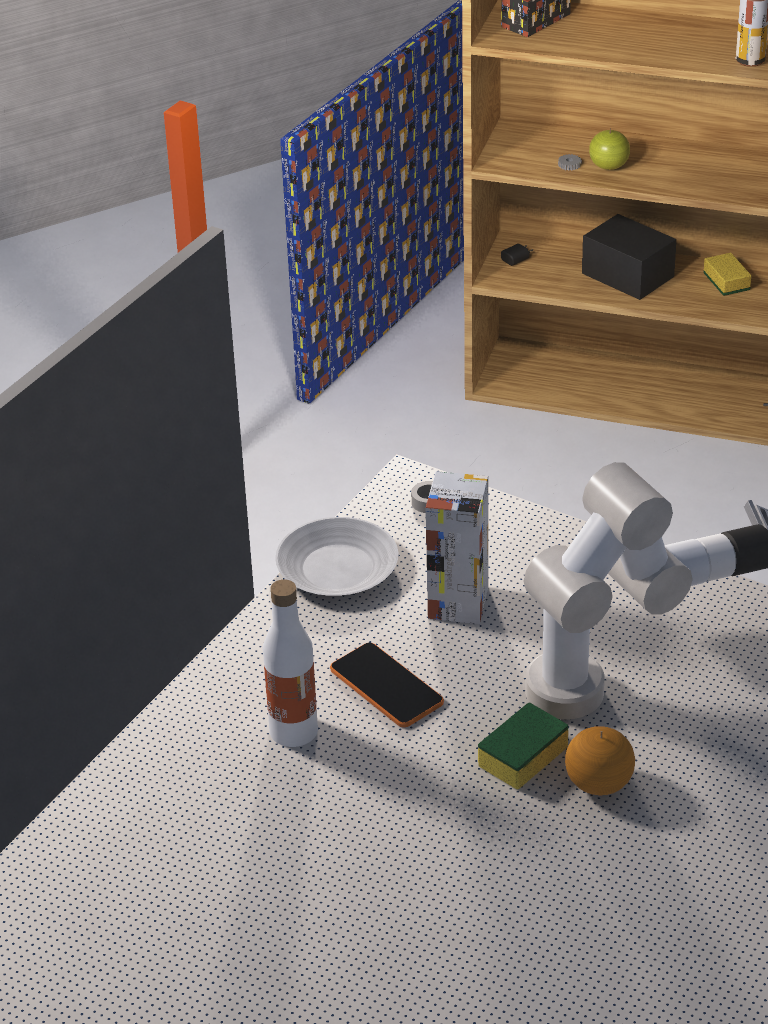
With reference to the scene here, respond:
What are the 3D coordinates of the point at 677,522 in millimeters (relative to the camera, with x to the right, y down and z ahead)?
(563, 20, 4294)

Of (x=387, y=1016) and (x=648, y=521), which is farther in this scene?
(x=648, y=521)

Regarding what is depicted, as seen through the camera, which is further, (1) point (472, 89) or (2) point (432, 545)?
(1) point (472, 89)

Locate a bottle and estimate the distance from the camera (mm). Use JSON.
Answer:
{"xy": [289, 671], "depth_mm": 2660}

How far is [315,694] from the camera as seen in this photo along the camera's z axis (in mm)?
2720

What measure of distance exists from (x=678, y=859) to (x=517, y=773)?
8.49 inches

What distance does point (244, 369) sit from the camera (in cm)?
473.3

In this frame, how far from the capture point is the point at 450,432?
4.539 meters

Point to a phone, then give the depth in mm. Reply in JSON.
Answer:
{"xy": [387, 684], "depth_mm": 2809}

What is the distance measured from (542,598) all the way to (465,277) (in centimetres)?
185.5

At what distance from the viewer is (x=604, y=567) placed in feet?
8.717

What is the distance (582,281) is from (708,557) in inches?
68.13

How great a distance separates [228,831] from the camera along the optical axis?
8.634 feet

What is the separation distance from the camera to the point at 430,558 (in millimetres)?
2849

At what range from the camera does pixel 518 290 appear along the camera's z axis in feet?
14.546

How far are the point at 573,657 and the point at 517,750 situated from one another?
13.9 centimetres

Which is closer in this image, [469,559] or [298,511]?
[469,559]

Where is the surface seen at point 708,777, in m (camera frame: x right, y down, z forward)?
(0.388, 0.318, 2.679)

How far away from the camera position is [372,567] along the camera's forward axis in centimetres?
299.3
